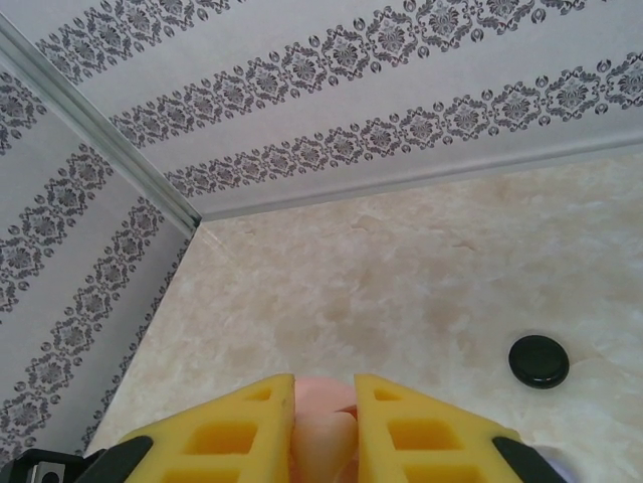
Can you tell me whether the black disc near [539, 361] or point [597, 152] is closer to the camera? The black disc near [539, 361]
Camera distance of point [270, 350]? 521 mm
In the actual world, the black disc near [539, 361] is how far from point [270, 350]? 313 mm
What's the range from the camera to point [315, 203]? 678 mm
